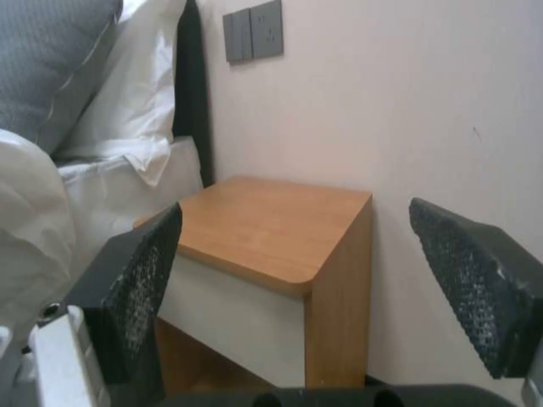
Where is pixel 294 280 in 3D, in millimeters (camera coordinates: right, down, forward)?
(30, 77, 367)

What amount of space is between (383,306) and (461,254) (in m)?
0.619

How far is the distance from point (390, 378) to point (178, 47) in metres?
0.842

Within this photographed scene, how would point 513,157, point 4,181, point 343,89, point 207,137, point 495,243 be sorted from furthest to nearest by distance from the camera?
point 207,137 → point 343,89 → point 513,157 → point 4,181 → point 495,243

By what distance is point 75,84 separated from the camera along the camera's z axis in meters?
0.571

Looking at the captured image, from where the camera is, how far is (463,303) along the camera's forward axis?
0.092 metres

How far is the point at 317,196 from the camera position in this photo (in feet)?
2.033

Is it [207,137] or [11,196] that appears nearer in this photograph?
[11,196]

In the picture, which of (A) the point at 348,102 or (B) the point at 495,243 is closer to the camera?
(B) the point at 495,243

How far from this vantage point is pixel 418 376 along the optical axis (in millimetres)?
646

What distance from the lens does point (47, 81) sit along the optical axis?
1.741 feet

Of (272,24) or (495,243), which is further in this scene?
(272,24)

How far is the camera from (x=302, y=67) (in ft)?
2.034

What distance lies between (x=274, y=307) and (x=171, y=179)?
42.5 cm

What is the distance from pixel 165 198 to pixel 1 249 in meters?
0.329

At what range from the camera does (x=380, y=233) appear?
0.620m

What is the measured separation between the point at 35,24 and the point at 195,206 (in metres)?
0.406

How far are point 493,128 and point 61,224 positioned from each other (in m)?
0.743

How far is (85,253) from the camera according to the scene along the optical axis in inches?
21.02

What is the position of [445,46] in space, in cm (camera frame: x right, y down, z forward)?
(30.5, -20.9, 48.1)

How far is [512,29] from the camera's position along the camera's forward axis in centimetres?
42.9

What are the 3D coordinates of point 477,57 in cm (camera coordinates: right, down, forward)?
(34.8, -18.7, 46.1)

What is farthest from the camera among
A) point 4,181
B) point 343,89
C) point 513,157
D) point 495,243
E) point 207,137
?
point 207,137
